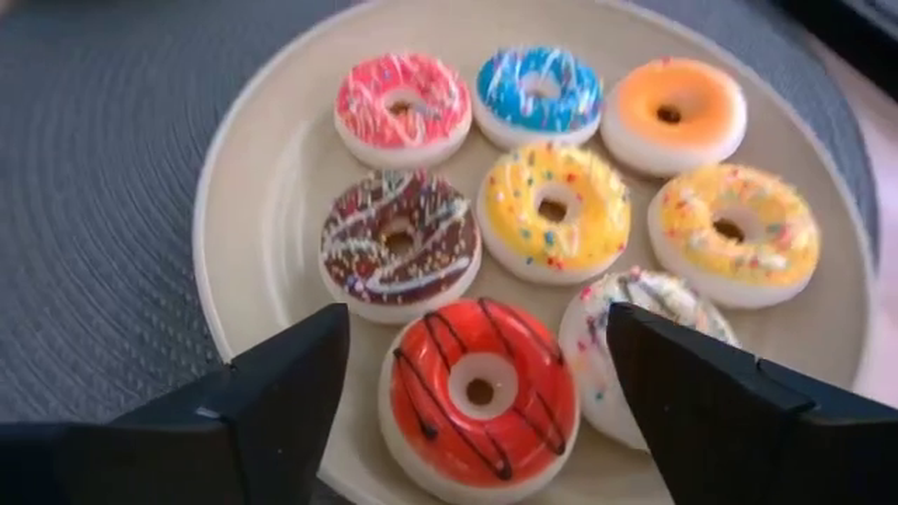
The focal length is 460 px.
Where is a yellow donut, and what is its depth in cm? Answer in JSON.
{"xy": [556, 250], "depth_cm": 13.5}
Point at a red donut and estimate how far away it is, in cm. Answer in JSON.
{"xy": [481, 448], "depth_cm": 10.3}
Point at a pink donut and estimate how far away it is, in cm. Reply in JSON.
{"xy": [403, 97], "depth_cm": 16.4}
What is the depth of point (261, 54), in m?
0.200
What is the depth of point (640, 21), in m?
0.185
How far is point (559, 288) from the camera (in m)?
0.142
